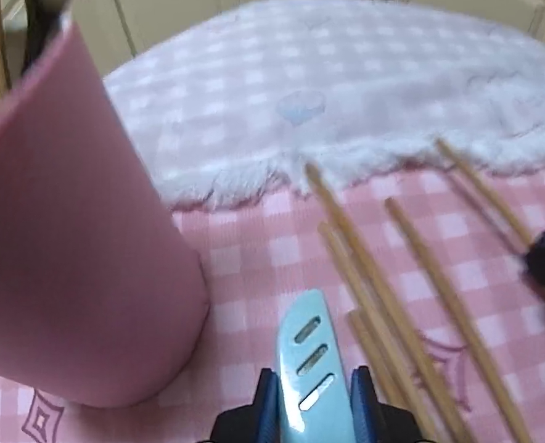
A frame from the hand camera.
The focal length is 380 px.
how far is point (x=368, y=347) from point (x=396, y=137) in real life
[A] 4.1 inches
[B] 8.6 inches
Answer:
[A] 4.1 inches
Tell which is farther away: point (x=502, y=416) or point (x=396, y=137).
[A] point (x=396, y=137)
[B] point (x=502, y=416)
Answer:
[A] point (x=396, y=137)
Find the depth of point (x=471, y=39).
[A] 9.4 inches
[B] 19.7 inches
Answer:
[A] 9.4 inches
